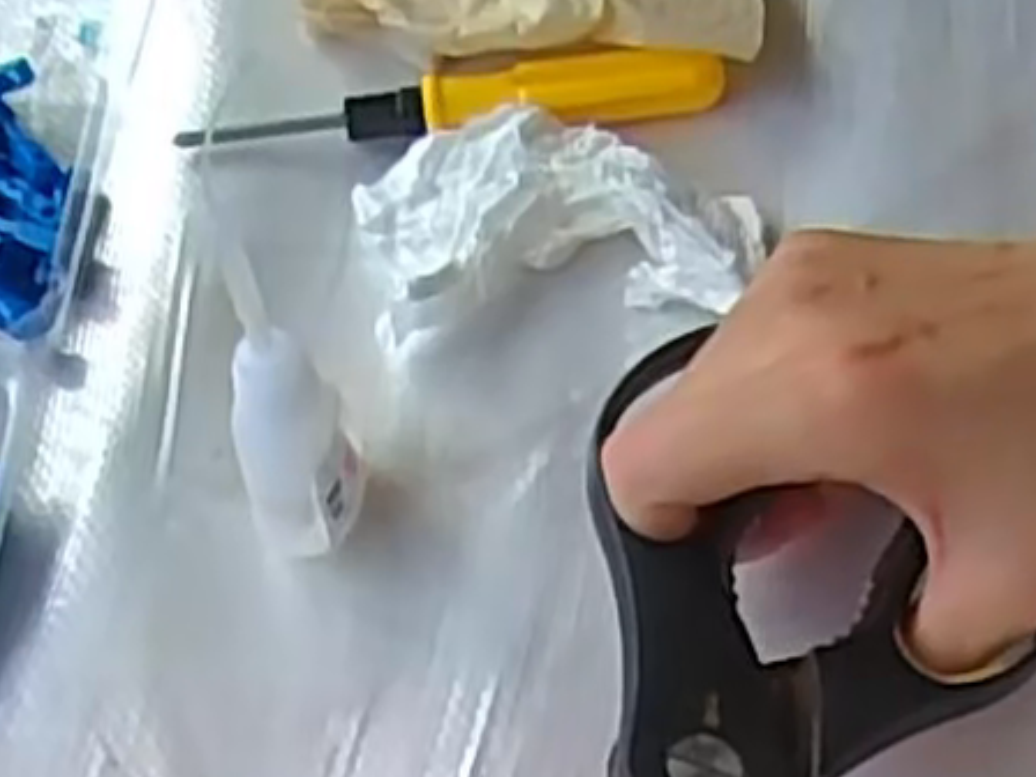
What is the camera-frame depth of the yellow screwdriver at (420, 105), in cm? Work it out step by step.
Edges: (178, 133), (725, 95)
True size parallel to the image plane ≈ 14.4 cm
Size in pixels = √((725 - 178)² + (133 - 95)²) = 548 px
Focal length ≈ 1660 px
Depth = focal length × true size / size in pixels = 1660 × 14.4 / 548 = 43.6 cm
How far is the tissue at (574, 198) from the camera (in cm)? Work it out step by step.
Edges: (355, 227), (764, 227)
True size parallel to the image plane ≈ 10.3 cm
Size in pixels = 764 - 355 = 409 px
Depth = focal length × true size / size in pixels = 1660 × 10.3 / 409 = 41.8 cm
